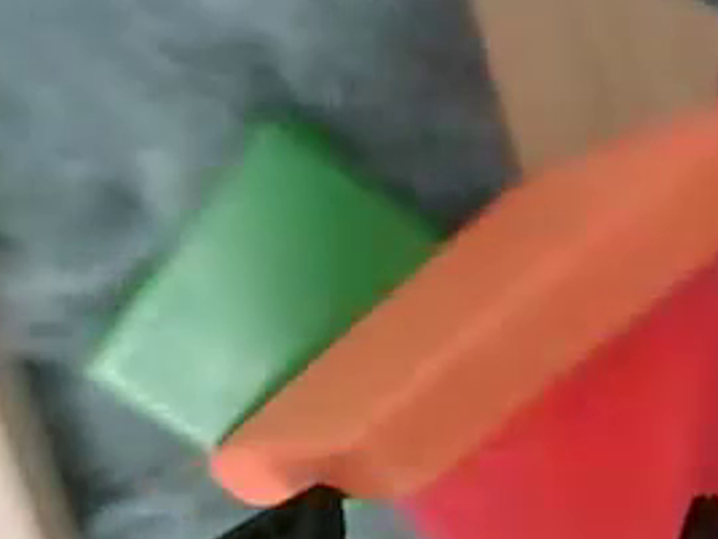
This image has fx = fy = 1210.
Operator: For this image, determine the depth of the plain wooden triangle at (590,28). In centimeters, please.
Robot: 12.1 centimeters.
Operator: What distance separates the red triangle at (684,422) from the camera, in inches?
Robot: 5.2 inches.
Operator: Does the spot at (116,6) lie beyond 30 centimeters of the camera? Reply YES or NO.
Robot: NO.
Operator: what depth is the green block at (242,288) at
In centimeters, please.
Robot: 13.0 centimeters.
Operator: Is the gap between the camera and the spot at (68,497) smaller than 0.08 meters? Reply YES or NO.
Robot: NO.
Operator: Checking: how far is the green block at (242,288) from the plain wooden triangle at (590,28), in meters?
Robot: 0.045 meters.
